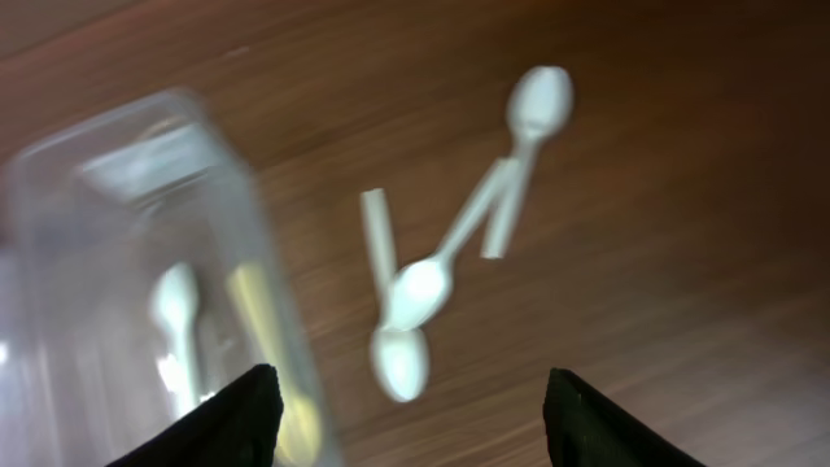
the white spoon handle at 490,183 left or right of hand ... right
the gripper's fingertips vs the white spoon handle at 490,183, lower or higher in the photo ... lower
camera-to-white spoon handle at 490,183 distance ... 35.0 cm
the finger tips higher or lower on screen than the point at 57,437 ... higher
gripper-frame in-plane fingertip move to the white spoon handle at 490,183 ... right 6.4 cm; down 3.7 cm
